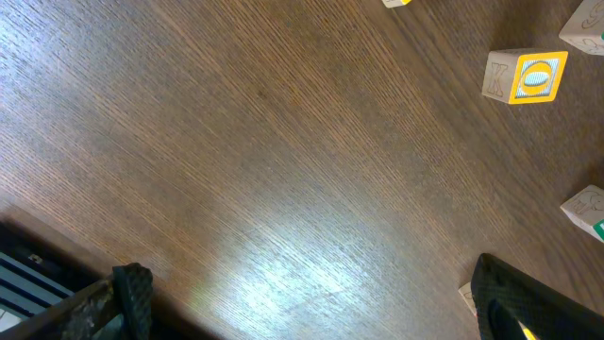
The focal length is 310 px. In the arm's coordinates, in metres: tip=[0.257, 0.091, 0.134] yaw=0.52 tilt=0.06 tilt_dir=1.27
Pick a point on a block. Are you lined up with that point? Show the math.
Block: pixel (523, 74)
Going straight down, the gripper lands at: (293, 136)
Offset right in the image ≈ 0.142 m
Offset up in the image ≈ 0.050 m
Image right, in the arm's axes = (cos(yaw), sin(yaw)) = (cos(0.52), sin(0.52)) = (0.868, 0.497)
Image up, in the arm's axes = (-sin(yaw), cos(yaw)) = (-0.497, 0.868)
Move = offset right × image right + offset up × image up = 0.142 × (0.868, 0.497) + 0.050 × (-0.497, 0.868) = (0.098, 0.114) m
New position = tip + move = (0.257, 0.091) + (0.098, 0.114) = (0.355, 0.205) m
Length of the move = √(0.098² + 0.114²) = 0.150 m
Lined up (within 0.02 m)? 0.150 ≥ 0.02, so no
